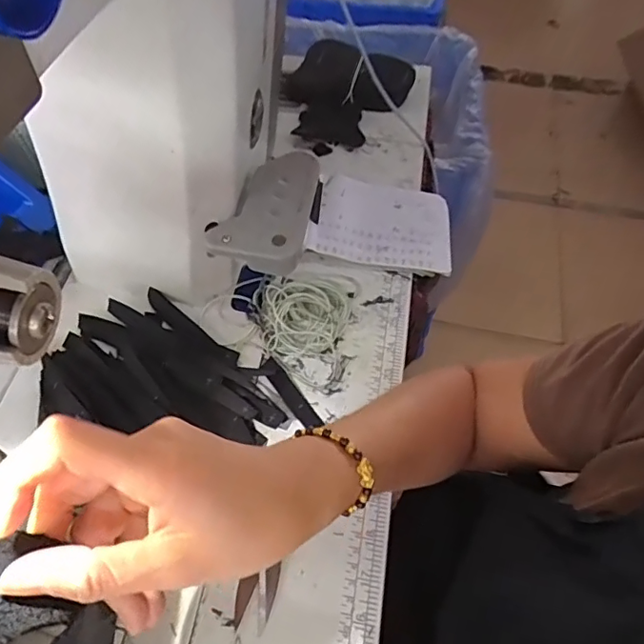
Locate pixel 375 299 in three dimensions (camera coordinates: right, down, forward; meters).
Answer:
(0.047, -0.020, 0.477)

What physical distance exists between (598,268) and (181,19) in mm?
1520

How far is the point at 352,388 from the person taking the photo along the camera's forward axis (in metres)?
0.430

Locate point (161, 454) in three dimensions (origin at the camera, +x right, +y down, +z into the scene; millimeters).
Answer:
(-59, 49, 197)

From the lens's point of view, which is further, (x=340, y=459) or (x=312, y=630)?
(x=312, y=630)

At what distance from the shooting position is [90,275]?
1.457 ft

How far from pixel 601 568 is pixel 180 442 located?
17.5 centimetres

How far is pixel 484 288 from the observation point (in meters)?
1.356

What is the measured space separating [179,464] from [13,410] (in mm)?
256

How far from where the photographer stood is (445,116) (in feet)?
3.313

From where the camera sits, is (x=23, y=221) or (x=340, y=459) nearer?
(x=340, y=459)

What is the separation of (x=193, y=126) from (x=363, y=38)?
0.914 meters

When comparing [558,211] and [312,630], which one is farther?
[558,211]

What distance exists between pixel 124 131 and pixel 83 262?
144 millimetres

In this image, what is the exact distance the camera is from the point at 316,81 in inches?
24.83

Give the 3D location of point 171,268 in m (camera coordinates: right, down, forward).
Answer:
(-0.121, -0.043, 0.430)

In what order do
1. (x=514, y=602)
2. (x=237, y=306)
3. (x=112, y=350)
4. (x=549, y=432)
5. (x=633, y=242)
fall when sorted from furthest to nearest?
(x=633, y=242)
(x=237, y=306)
(x=112, y=350)
(x=549, y=432)
(x=514, y=602)

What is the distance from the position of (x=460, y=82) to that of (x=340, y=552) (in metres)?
0.845

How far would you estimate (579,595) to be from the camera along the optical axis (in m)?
0.223

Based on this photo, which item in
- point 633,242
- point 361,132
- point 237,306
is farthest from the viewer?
point 633,242

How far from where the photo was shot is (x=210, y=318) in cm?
45.6

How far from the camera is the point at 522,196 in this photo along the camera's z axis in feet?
4.986

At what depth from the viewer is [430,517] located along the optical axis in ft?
1.331
